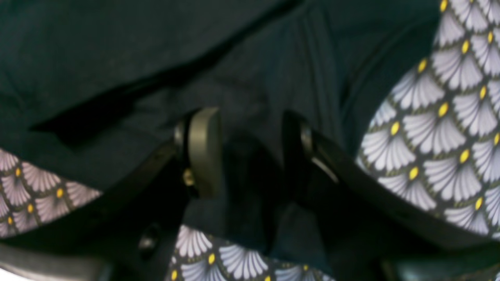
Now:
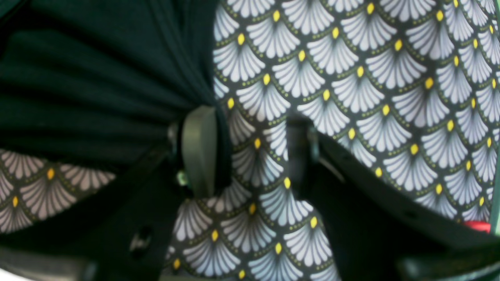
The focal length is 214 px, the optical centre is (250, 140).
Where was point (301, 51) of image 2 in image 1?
out of view
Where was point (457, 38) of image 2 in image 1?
out of view
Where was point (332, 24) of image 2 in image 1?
out of view
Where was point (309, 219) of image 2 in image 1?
out of view
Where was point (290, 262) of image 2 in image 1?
out of view
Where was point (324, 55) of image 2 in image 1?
out of view
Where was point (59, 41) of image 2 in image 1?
out of view
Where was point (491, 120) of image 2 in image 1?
out of view
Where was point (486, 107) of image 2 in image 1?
out of view
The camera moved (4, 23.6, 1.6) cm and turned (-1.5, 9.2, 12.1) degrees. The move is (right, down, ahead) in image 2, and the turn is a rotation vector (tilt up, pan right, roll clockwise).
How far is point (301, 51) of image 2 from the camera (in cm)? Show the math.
In image 1: out of view, so can't triangulate
Estimated depth ≈ 13.7 cm
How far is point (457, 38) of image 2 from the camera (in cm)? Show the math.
In image 1: out of view, so can't triangulate
Estimated depth ≈ 13.9 cm
